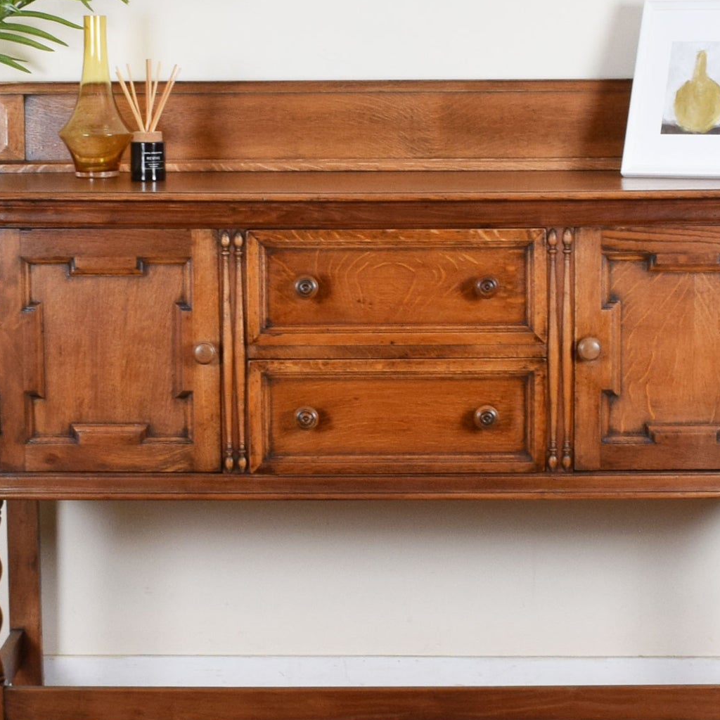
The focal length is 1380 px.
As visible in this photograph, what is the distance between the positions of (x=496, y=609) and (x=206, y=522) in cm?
67

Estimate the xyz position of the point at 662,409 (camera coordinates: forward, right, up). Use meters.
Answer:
(2.48, 0.55, -0.09)

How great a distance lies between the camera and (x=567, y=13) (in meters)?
2.90

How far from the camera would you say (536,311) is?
8.08 ft

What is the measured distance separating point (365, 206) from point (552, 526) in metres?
0.94

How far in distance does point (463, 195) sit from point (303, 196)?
280 mm

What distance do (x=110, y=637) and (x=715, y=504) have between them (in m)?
1.37

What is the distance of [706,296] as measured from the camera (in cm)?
246

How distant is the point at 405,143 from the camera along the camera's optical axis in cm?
291

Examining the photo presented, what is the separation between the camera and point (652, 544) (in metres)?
3.02

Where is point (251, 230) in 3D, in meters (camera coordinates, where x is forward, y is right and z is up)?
(2.48, -0.19, 0.23)

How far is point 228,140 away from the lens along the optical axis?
293 centimetres

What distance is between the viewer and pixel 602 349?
2.47 m

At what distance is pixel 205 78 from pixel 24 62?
382 mm

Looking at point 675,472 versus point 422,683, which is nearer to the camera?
point 675,472

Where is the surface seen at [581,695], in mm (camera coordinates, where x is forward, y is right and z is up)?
(2621, 426, -644)

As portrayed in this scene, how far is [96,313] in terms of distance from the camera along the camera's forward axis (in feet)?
8.19

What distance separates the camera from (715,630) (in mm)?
3039

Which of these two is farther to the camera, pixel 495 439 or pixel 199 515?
pixel 199 515

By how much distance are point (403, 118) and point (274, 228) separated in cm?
56
